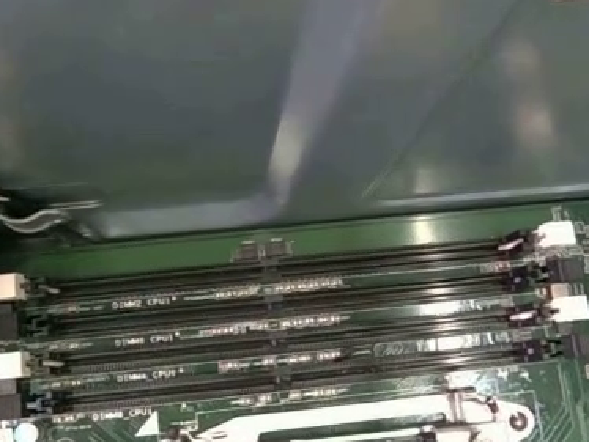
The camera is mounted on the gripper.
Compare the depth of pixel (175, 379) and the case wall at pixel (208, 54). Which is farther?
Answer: I think pixel (175, 379).
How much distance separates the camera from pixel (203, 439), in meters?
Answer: 0.164 meters.
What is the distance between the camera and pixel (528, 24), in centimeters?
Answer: 9.9 centimeters, roughly.
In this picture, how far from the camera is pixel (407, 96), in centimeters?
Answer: 11.8 centimeters from the camera.
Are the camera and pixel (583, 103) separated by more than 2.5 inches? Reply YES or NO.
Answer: YES
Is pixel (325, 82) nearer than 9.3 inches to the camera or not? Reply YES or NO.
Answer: YES
